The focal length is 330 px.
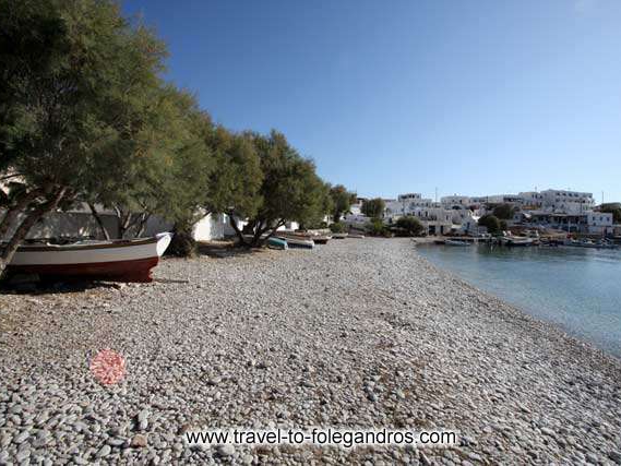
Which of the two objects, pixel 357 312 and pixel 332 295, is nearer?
pixel 357 312

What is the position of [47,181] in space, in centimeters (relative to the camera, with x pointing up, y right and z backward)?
(103, -531, -687)

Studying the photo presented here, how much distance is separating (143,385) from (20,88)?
5.53 m

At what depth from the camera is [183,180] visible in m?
12.0

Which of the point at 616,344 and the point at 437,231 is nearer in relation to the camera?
the point at 616,344

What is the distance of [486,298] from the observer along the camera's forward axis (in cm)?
1437

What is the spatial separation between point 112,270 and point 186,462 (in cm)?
832

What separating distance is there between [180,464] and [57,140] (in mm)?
5851

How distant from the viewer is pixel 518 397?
544 cm

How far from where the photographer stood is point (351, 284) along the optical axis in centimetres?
1411

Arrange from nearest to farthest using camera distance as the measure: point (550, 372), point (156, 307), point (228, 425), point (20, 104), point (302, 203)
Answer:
point (228, 425) → point (20, 104) → point (550, 372) → point (156, 307) → point (302, 203)

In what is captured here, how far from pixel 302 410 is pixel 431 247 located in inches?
2008

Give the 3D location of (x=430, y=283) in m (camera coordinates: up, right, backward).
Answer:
(-2.62, 6.27, -16.92)

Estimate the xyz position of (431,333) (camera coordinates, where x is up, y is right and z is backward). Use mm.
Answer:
(-2551, 3085, -8243)

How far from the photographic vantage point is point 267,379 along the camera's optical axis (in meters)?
5.10

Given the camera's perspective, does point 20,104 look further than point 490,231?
No

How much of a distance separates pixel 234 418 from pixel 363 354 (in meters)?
3.04

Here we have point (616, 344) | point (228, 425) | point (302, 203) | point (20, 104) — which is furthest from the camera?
point (302, 203)

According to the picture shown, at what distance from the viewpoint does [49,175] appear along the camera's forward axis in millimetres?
6544

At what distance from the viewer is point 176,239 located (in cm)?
1782

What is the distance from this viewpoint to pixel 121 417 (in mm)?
3939

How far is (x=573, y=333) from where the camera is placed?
37.2ft

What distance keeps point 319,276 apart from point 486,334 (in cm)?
779
